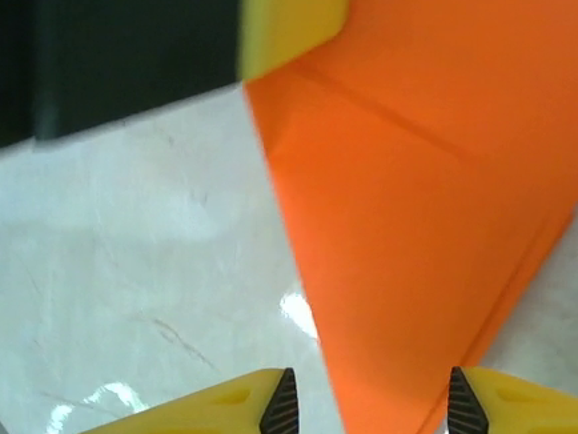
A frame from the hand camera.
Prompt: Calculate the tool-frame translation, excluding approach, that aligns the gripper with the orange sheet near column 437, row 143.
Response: Right 1.8 centimeters, up 2.4 centimeters.

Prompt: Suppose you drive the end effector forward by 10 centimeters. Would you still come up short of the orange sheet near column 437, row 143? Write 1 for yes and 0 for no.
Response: 0

